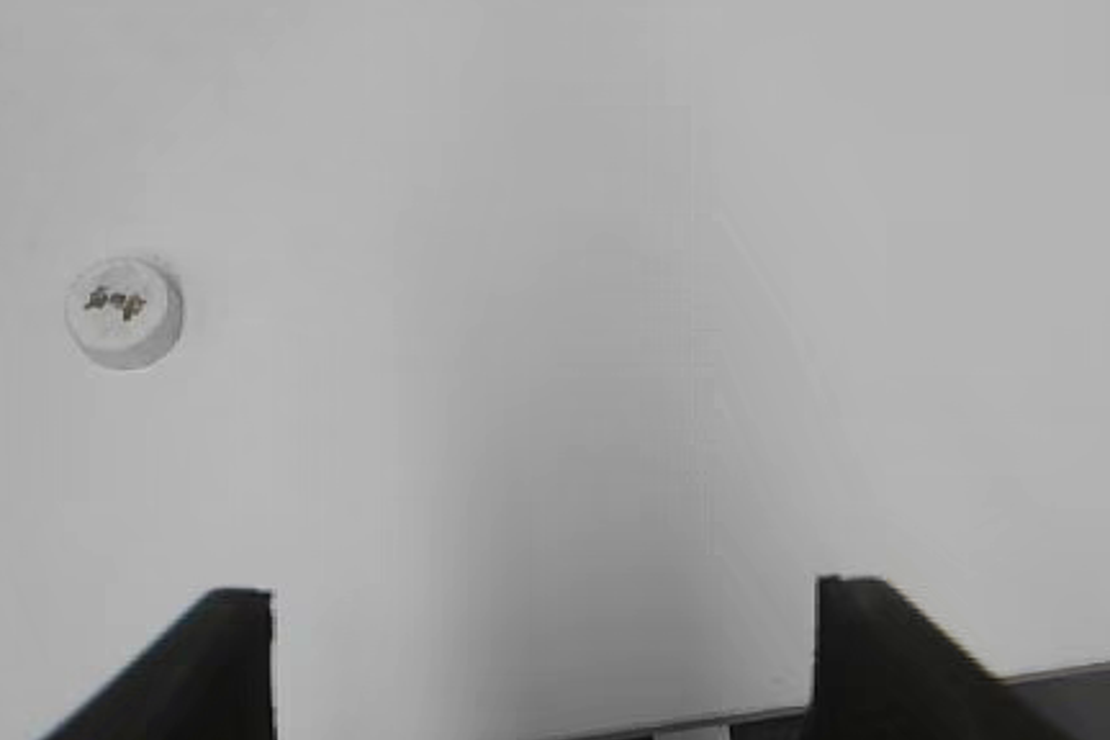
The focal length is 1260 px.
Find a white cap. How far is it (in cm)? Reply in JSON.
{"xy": [122, 304], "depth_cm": 36.3}
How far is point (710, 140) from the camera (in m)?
0.387
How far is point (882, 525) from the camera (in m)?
0.344
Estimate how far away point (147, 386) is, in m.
0.355
